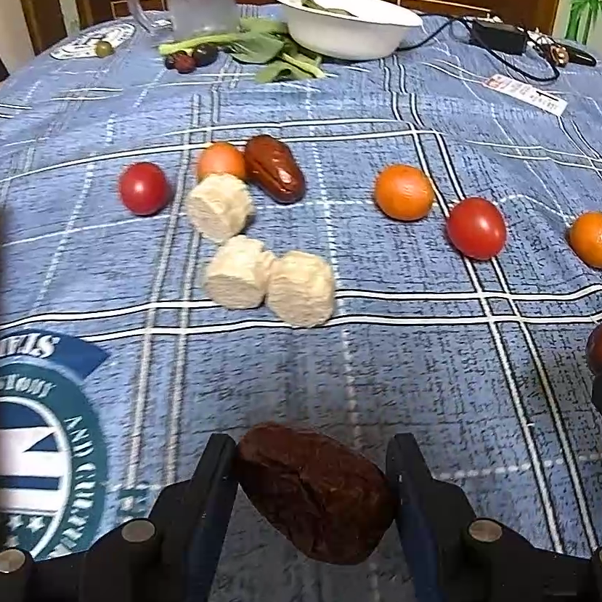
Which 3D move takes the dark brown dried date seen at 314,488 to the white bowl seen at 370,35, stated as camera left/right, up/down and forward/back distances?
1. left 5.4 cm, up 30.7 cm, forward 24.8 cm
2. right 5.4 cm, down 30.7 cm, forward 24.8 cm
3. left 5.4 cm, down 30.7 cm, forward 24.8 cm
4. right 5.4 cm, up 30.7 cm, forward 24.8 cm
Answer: 4.
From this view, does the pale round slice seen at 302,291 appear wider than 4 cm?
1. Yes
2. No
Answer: 2.
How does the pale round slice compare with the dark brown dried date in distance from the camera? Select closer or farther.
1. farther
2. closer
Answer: 1.
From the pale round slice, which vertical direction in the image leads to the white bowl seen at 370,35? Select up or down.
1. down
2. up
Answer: 2.
